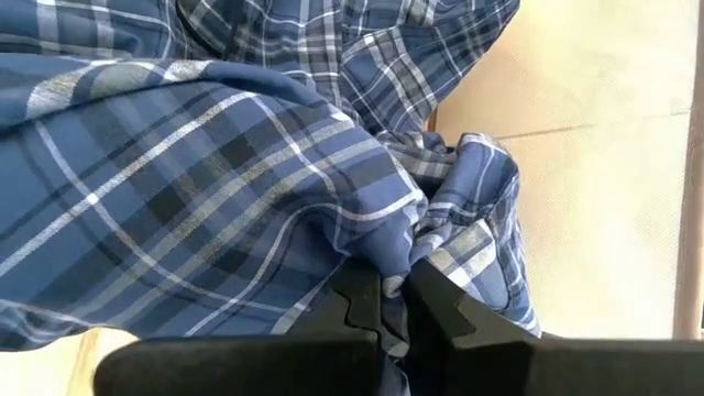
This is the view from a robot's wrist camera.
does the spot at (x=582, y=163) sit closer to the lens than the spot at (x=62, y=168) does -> no
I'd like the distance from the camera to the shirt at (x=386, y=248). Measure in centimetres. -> 8.3 cm
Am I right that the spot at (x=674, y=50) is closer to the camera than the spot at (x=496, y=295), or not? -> no
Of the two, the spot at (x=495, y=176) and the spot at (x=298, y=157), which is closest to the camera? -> the spot at (x=298, y=157)
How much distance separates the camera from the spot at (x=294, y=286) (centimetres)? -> 9.5 cm
